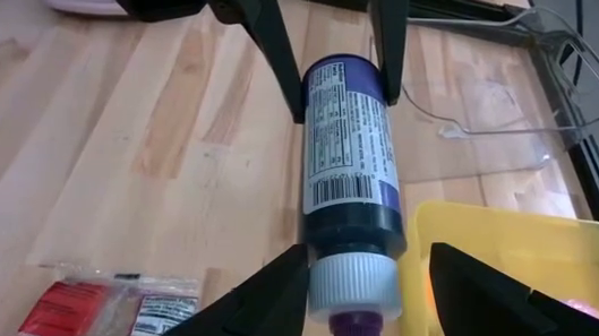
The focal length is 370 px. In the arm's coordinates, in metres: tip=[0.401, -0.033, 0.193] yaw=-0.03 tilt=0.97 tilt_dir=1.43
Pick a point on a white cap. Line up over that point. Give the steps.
White cap: pixel (353, 282)
Where the gripper would land: (379, 263)
Offset right in the image ≈ -0.009 m
Offset up in the image ≈ -0.010 m
Image right, in the arm's axes = (cos(yaw), sin(yaw)) = (cos(-0.03), sin(-0.03)) = (1.000, -0.030)
Image up, in the arm's axes = (-sin(yaw), cos(yaw)) = (0.030, 1.000)
Move = offset right · image right + offset up · image up = -0.009 · (1.000, -0.030) + (-0.010) · (0.030, 1.000) = (-0.009, -0.010) m
New position = tip + move = (0.401, -0.033) + (-0.009, -0.010) = (0.392, -0.043) m
Length of the move = √((-0.009)² + (-0.010)²) = 0.013 m
Lined up to begin with (within 0.02 m)? 0.013 < 0.02, so yes
